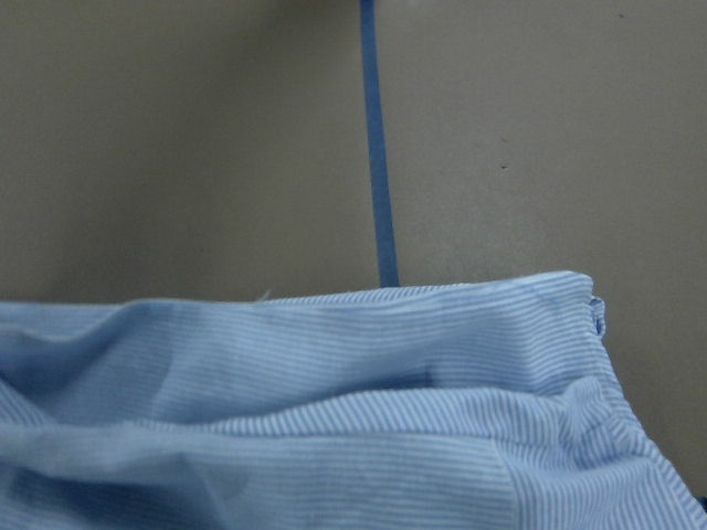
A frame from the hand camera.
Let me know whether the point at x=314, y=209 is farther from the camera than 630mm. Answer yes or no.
No.
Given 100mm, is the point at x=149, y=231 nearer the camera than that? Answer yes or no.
No.
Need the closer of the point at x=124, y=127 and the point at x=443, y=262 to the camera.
The point at x=443, y=262.
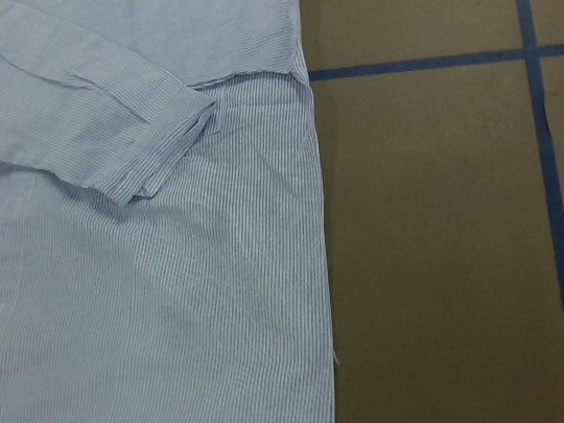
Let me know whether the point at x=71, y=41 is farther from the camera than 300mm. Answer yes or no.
Yes.
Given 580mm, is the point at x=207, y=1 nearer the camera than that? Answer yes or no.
Yes.
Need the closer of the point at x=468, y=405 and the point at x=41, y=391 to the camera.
The point at x=468, y=405.
